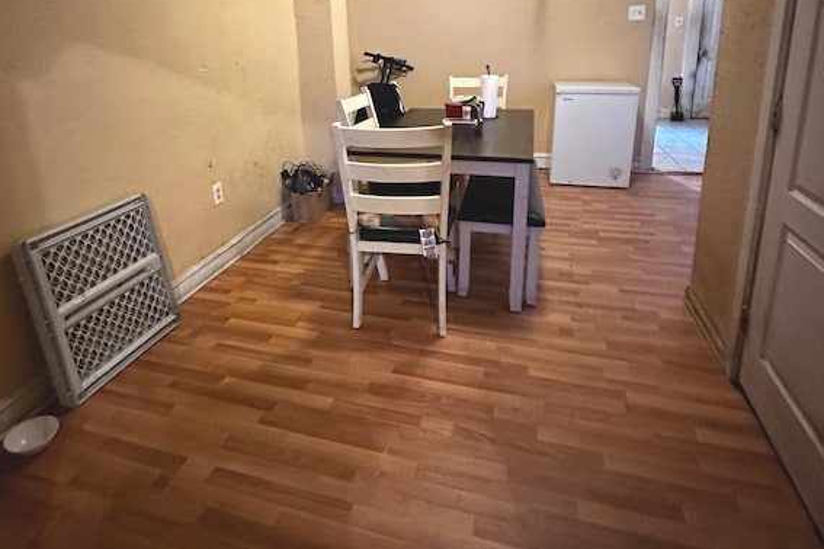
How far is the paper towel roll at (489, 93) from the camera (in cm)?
306.6
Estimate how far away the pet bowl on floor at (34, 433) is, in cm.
186.4
